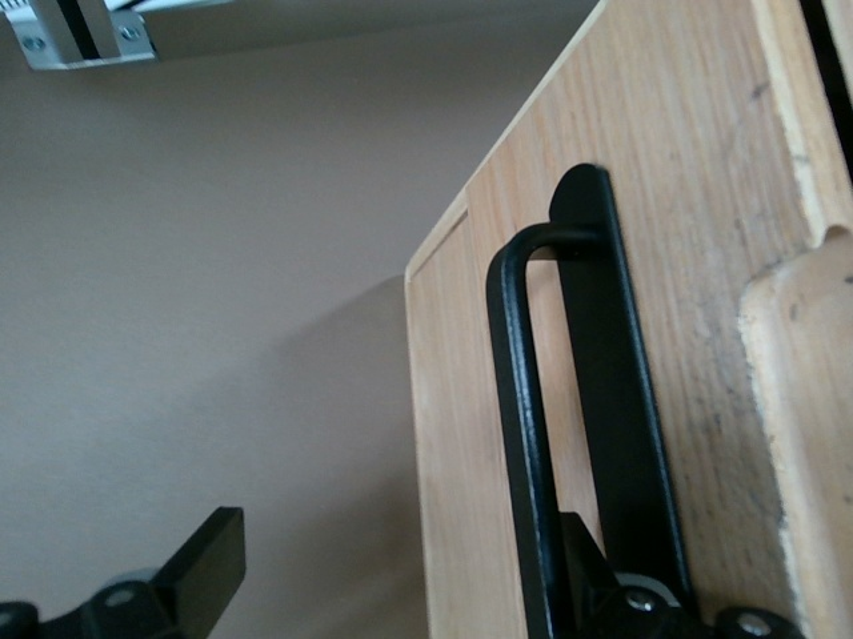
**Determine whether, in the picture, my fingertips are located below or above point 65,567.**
above

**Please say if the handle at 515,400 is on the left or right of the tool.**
right

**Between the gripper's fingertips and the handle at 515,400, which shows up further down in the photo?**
the gripper's fingertips

